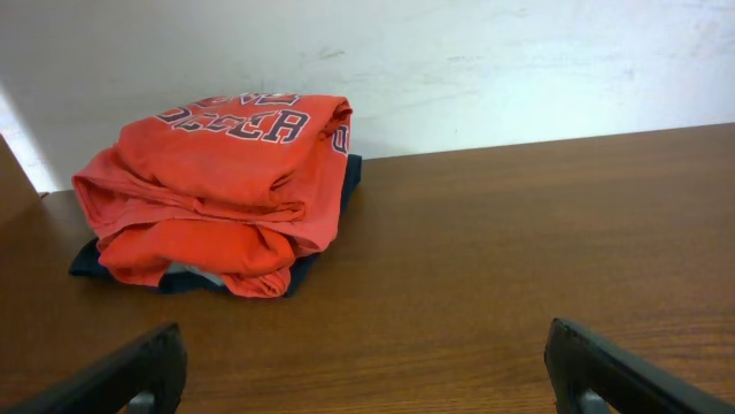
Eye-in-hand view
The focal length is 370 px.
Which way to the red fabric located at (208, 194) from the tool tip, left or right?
left
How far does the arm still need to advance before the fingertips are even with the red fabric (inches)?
8.9in
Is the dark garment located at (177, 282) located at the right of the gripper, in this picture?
no
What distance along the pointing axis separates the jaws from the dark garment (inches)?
9.2in
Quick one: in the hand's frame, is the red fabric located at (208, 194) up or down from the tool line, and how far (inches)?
down: 2.4in
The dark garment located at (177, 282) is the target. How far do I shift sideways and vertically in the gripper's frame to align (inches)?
left: 7.6in, down: 6.3in
